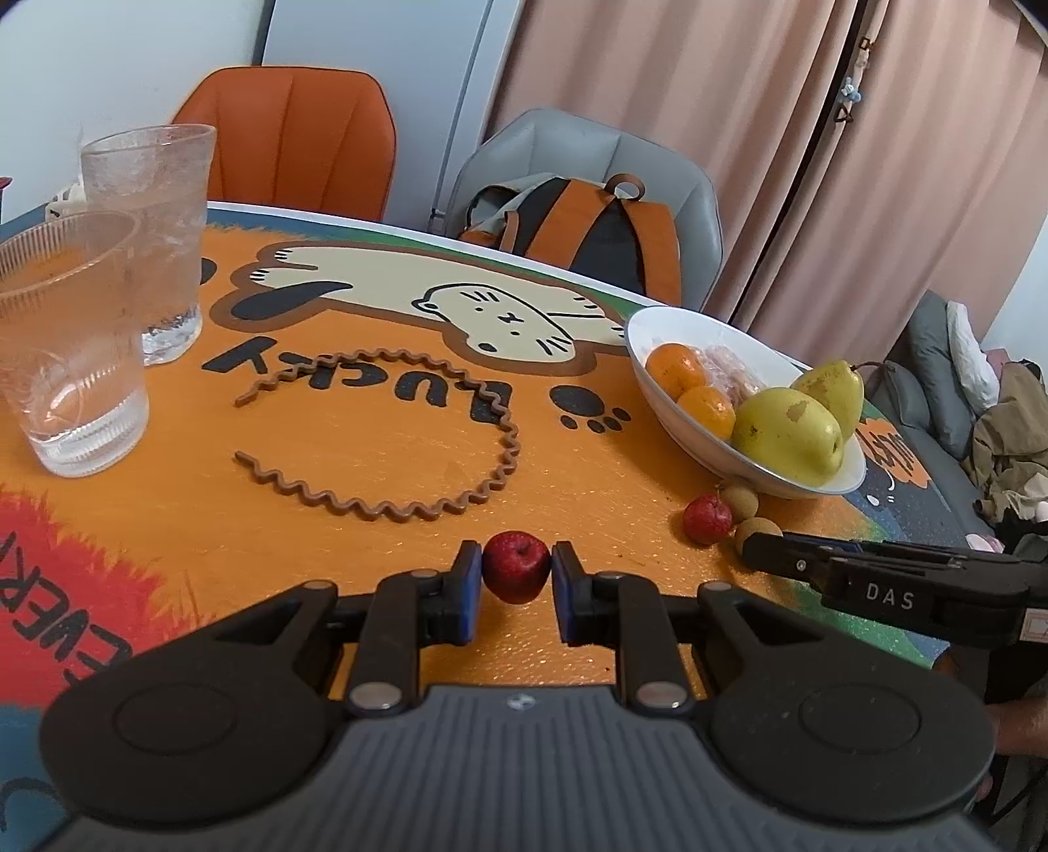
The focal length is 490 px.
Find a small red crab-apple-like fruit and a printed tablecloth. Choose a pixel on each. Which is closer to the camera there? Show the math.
Small red crab-apple-like fruit: at (517, 565), depth ≈ 13.9 cm
Printed tablecloth: at (392, 472), depth ≈ 21.9 cm
Comparison: 13.9 < 21.9
Answer: small red crab-apple-like fruit
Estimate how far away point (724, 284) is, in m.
1.53
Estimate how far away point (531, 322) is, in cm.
37.3
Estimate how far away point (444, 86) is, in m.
0.81
